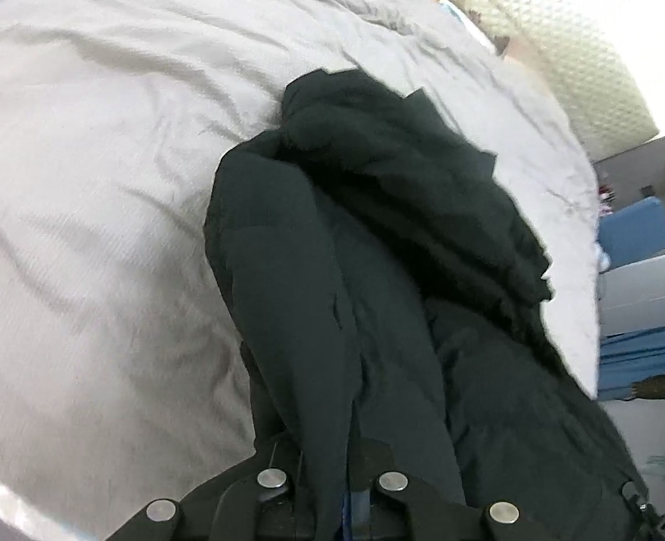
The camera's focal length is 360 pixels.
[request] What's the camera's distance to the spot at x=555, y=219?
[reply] The spot at x=555, y=219 sits about 96 centimeters away.
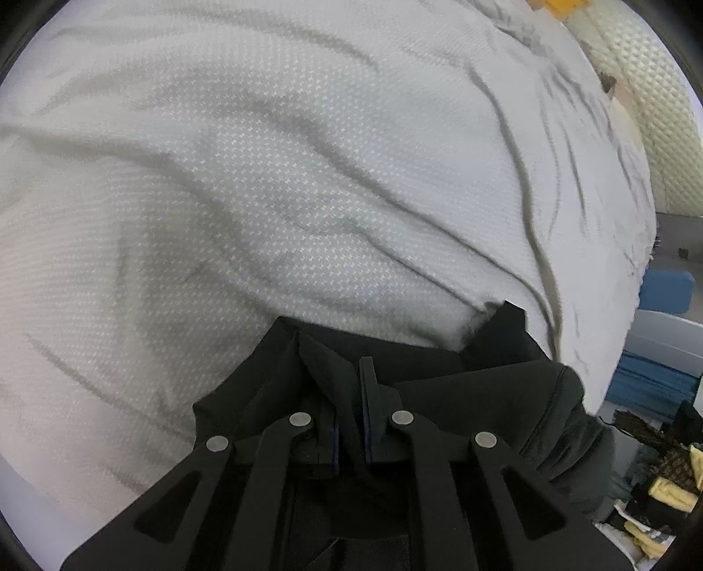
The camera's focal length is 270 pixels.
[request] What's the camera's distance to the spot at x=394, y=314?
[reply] The spot at x=394, y=314 sits about 22 centimeters away.
